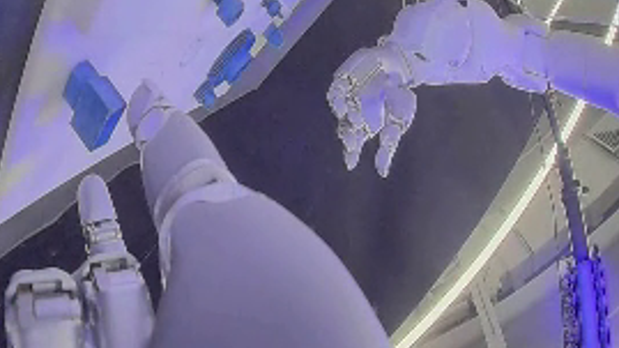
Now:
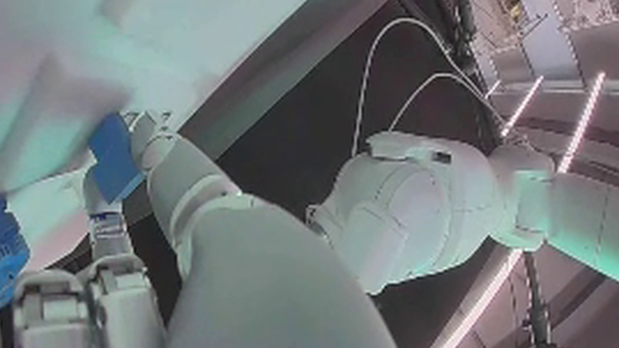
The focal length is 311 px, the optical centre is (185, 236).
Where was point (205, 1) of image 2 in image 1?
out of view
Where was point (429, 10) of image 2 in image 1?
out of view
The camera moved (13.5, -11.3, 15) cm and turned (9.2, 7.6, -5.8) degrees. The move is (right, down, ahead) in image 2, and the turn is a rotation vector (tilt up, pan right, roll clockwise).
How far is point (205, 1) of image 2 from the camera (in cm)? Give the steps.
Match in image 1: out of view, so can't triangulate
Depth ~ 10.2 cm
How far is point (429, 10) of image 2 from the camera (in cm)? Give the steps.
Match in image 1: out of view, so can't triangulate
Depth ~ 48.4 cm
